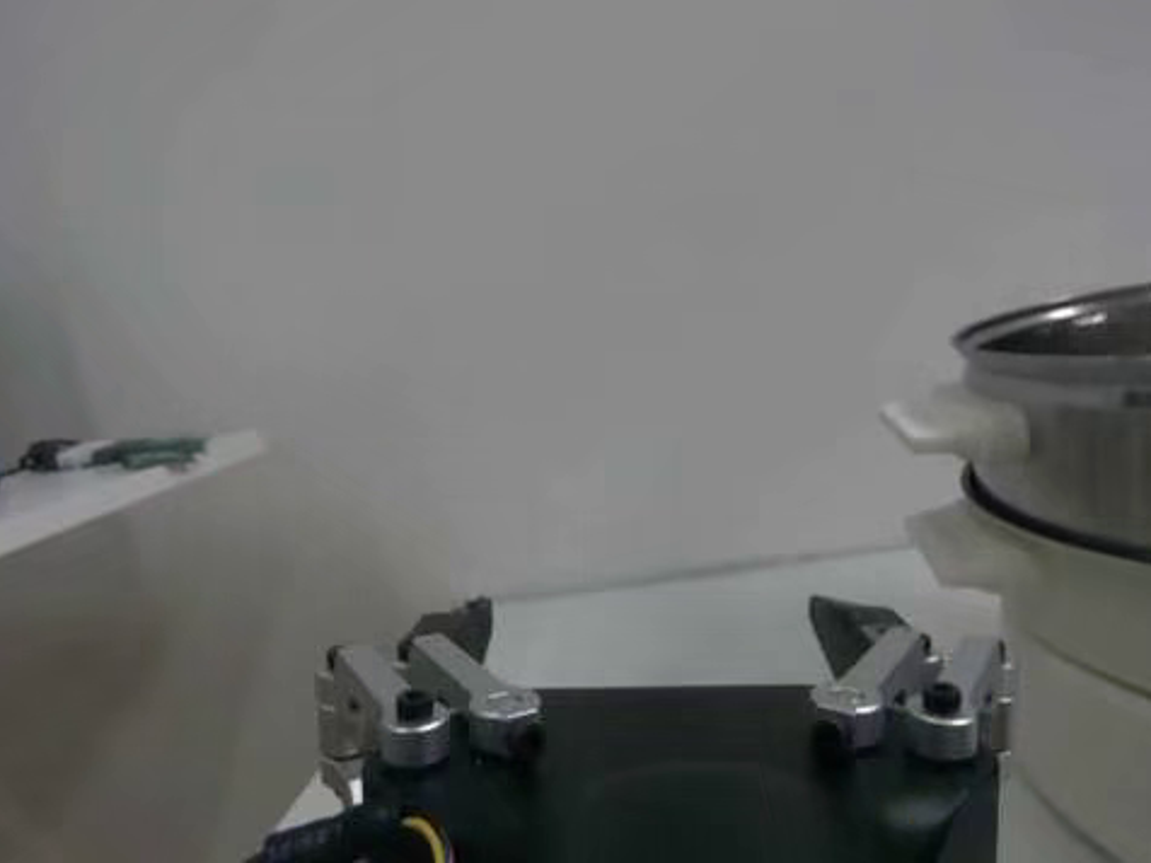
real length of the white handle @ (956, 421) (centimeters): 6.6
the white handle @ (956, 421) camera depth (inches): 13.1
